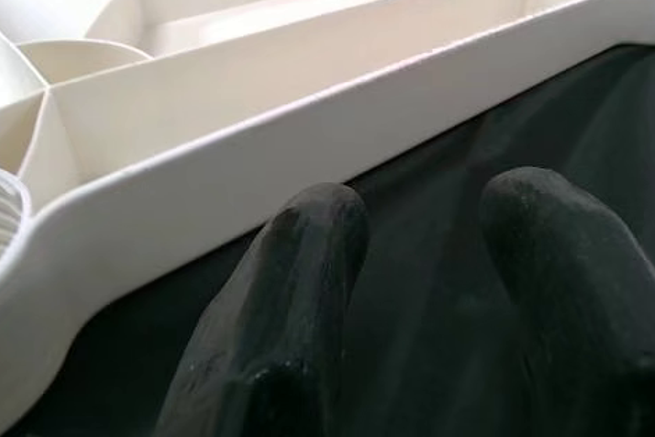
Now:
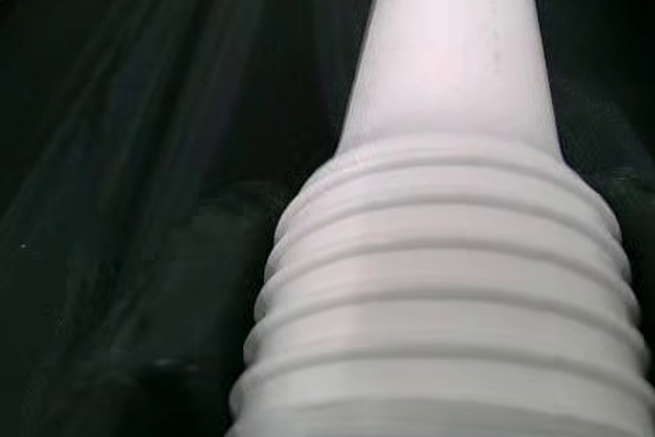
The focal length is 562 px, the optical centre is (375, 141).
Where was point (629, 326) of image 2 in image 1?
out of view
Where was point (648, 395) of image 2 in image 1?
out of view
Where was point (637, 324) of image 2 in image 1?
out of view
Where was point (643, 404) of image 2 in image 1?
out of view
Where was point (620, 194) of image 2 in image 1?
on the gripper
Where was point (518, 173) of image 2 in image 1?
out of view
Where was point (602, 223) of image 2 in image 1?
out of view
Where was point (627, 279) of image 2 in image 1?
out of view
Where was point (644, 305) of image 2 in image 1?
out of view
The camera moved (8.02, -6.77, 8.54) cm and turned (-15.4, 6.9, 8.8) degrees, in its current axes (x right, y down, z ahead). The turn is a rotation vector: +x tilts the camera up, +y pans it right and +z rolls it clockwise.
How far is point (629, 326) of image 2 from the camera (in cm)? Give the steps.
In image 1: out of view, so can't triangulate
Depth by eye ≈ 6.1 cm
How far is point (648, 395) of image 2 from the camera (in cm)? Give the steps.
In image 1: out of view, so can't triangulate
Depth by eye ≈ 6.0 cm
